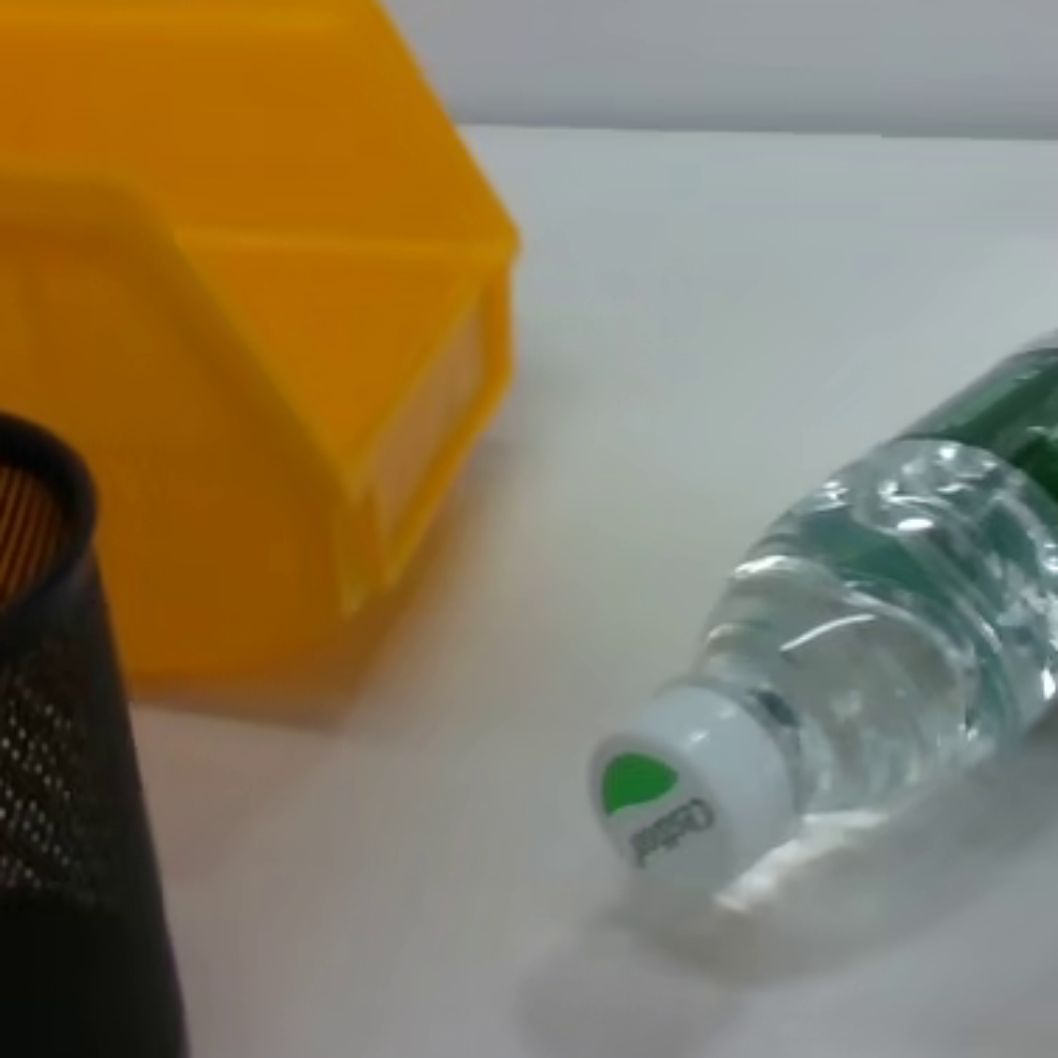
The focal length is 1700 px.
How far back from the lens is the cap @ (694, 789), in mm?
276
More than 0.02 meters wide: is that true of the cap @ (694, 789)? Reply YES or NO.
YES
